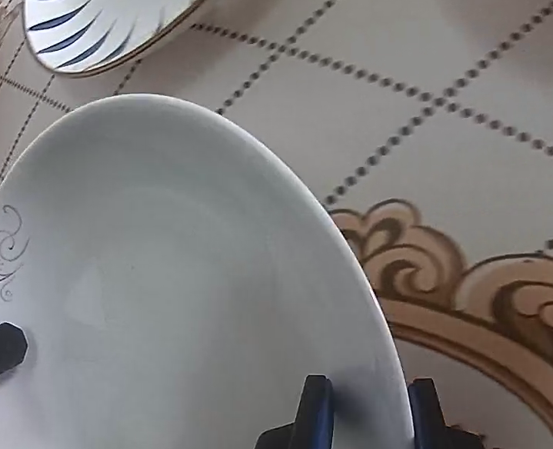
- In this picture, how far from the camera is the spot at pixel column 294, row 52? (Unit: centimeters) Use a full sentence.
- Looking through the camera, the spot at pixel column 294, row 52 is about 18.4 cm away.
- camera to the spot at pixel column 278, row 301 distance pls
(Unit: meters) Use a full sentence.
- The spot at pixel column 278, row 301 sits 0.133 m from the camera.
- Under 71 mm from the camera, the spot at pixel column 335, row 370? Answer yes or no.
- No.
